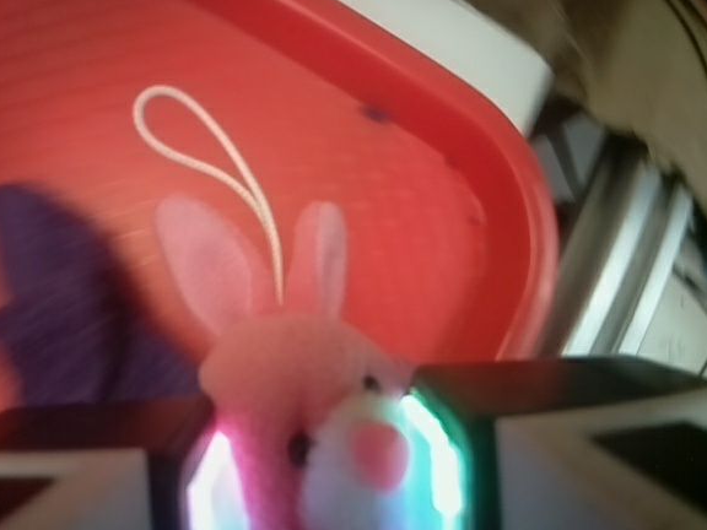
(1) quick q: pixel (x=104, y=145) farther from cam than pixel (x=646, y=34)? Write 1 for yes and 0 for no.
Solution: 0
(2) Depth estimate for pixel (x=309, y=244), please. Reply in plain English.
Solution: 13.1 centimetres or so.
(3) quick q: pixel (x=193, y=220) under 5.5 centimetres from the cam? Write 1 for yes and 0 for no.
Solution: 0
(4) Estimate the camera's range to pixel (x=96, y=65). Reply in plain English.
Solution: Maybe 11.8 centimetres.
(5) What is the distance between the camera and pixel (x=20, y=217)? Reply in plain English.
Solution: It's about 9.7 centimetres away.
